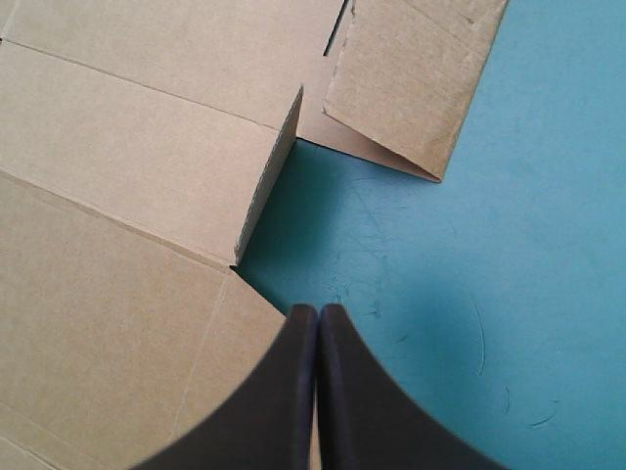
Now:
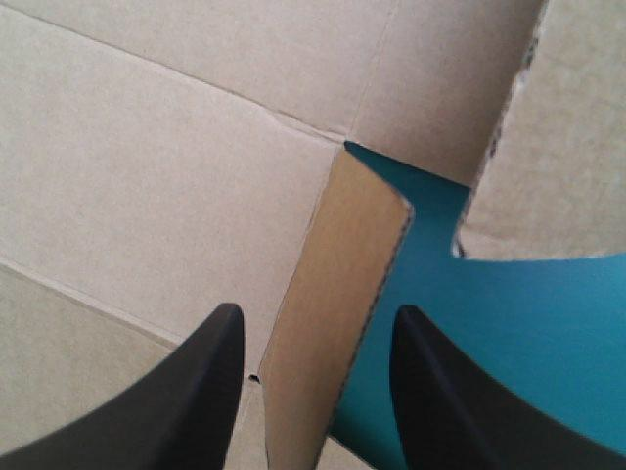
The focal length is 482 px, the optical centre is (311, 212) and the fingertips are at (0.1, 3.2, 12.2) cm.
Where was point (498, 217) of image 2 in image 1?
[341, 103]
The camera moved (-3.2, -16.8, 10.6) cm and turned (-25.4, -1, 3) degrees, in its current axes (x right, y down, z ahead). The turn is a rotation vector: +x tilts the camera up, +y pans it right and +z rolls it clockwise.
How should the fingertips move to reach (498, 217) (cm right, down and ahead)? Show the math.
Match in image 1: (341, 103)
Lens distortion: small
Corrected for the turn = (341, 103) rotated by (25.4, 1, -3) degrees = (344, -169)
Parallax in y = -169 - 217 = -386 px
Pixels from centre = -169 - 212 = -381 px
Depth = (focal length × move down - pixels from centre × move ahead) / parallax = (482 × (-16.8) - (-381) × 10.6) / (-386) = (-8097.6 - (-4038.6)) / (-386) = -4059 / (-386) = 10.5 cm
Right of the camera = (x - centre x) × depth / focal length = (498 - 311) × 10.5 / 482 = 4.1 cm
Down from the camera = (y - centre y) × depth / focal length = (217 - 212) × 10.5 / 482 = 0.1 cm
Offset = (right, down, depth) - fingertips = (4.1, 0.1, 10.5) - (0.1, 3.2, 12.2) = (4.0, -3.1, -1.7) cm
If I closed now, would that point be between the fingertips? no
